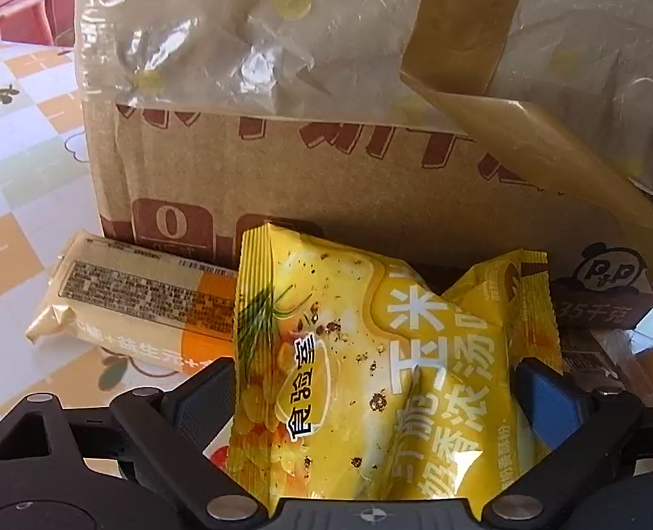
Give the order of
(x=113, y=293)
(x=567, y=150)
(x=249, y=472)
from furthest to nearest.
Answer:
(x=113, y=293)
(x=249, y=472)
(x=567, y=150)

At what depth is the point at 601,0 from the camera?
113 mm

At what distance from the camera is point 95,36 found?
0.428 ft

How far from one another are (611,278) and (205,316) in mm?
188

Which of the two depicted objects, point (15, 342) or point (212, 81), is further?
point (15, 342)

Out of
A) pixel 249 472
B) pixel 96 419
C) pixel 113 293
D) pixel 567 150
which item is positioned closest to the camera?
pixel 96 419

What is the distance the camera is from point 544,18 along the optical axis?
0.394 ft

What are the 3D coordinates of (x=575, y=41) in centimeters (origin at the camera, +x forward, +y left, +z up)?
(12.4, -7.6, 7.0)

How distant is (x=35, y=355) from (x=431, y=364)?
16.7 cm

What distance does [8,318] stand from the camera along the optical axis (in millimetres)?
190

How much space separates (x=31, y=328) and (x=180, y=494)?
0.152 metres

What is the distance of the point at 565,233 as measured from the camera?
187 mm

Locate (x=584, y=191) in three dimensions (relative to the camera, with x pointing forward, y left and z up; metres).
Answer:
(0.117, -0.070, 0.020)

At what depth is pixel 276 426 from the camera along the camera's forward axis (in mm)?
138

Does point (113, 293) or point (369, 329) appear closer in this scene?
point (369, 329)

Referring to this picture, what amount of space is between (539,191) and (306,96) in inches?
3.75

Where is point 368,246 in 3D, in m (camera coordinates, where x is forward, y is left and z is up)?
(0.196, -0.017, 0.008)

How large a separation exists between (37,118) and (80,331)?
198 mm

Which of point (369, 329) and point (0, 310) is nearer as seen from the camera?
point (369, 329)

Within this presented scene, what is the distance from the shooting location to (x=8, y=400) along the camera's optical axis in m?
0.166

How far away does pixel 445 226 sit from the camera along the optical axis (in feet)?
0.611

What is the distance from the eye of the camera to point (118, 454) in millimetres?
90

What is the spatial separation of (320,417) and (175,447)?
0.058 m
